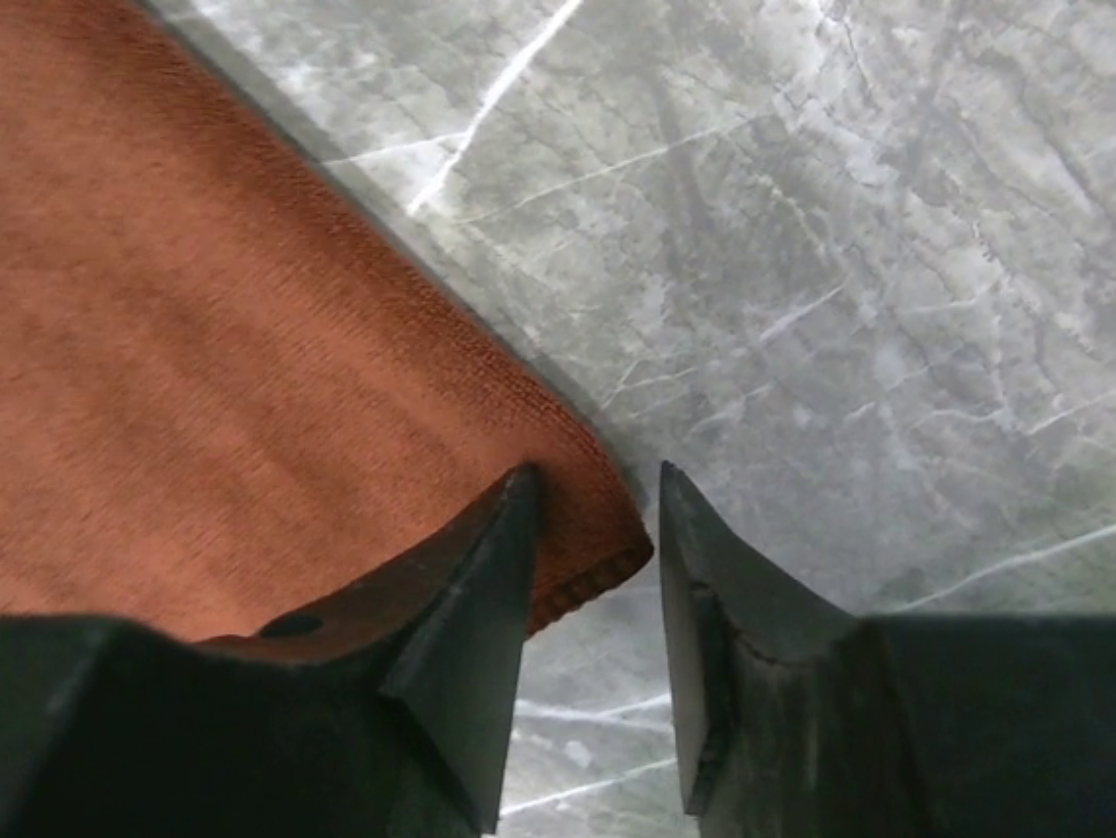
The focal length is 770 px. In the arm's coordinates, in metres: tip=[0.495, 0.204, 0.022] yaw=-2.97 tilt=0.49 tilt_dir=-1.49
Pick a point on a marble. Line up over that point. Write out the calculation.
Marble: at (848, 210)
Going straight down, the gripper lands at: (594, 478)
Offset right in the image ≈ 0.045 m
Offset up in the image ≈ 0.051 m
Image right, in the arm's axes = (cos(yaw), sin(yaw)) = (cos(-2.97), sin(-2.97)) = (-0.985, -0.171)
Image up, in the arm's axes = (-sin(yaw), cos(yaw)) = (0.171, -0.985)
Move = offset right · image right + offset up · image up = 0.045 · (-0.985, -0.171) + 0.051 · (0.171, -0.985) = (-0.036, -0.058) m
Target = tip + move = (0.495, 0.204) + (-0.036, -0.058) = (0.459, 0.146) m
Length of the move = √((-0.036)² + (-0.058)²) = 0.068 m
Already lined up (within 0.02 m)? 0.068 ≥ 0.02, so no
